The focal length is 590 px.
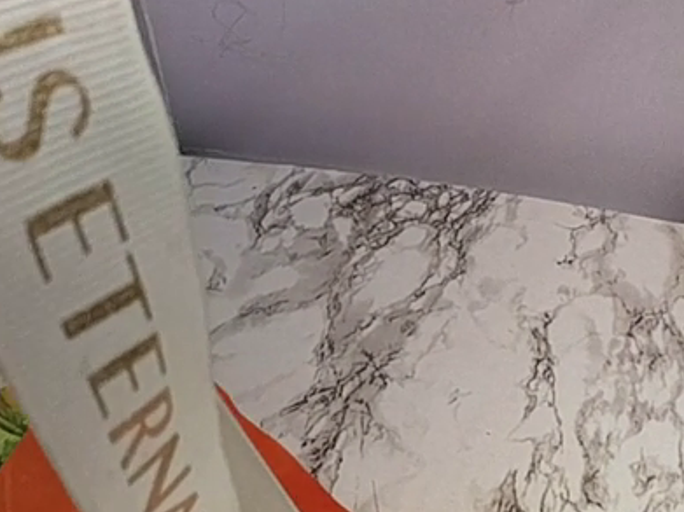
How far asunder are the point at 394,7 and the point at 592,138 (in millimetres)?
239

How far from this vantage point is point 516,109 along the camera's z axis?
1.902 feet

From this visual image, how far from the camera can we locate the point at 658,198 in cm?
57.3

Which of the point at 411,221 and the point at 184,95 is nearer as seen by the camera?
the point at 411,221

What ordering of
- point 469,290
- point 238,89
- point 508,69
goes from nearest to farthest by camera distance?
point 469,290
point 508,69
point 238,89

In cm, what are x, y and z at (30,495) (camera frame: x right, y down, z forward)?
(-16.5, 12.8, 26.6)

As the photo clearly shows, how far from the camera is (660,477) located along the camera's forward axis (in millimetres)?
316

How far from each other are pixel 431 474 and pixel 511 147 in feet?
1.264

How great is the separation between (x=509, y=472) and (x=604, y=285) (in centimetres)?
19.5

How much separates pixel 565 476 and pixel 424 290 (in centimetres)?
18.9

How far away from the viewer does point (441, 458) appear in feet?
1.139

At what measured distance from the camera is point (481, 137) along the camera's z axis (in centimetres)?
61.2

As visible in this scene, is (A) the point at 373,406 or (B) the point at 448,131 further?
(B) the point at 448,131

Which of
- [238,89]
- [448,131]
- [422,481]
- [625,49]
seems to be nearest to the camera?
[422,481]

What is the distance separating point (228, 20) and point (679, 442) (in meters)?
0.603

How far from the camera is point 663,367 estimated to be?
38.1 centimetres

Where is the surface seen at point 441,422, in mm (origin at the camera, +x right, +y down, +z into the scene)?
(66, 106, 369)

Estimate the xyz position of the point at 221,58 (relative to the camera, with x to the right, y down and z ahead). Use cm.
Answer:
(-14.0, -23.7, 66.7)

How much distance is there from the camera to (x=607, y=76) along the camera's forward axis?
52.0 centimetres

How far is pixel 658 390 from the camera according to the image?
0.367 metres

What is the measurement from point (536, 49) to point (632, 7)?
4.14 inches

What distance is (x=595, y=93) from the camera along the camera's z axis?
1.758ft

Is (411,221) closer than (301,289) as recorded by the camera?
No
